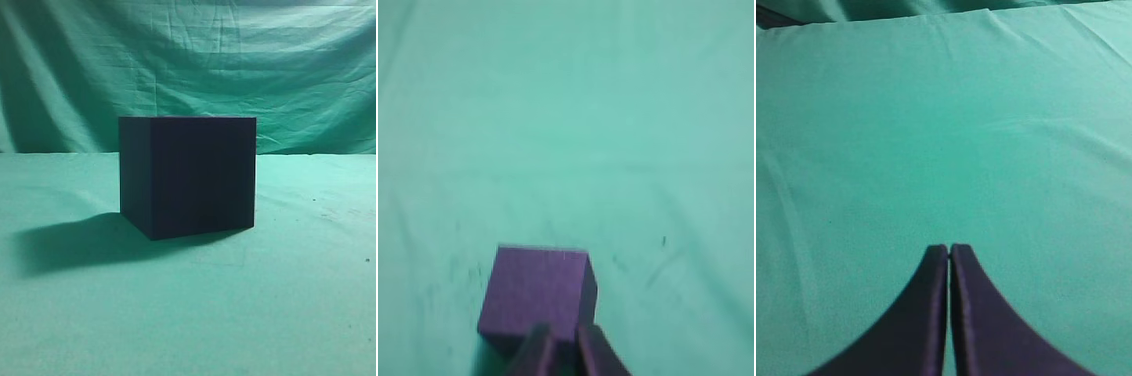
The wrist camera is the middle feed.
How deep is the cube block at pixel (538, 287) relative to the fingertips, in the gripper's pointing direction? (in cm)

13.8 centimeters in the pointing direction.

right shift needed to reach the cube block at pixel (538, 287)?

no

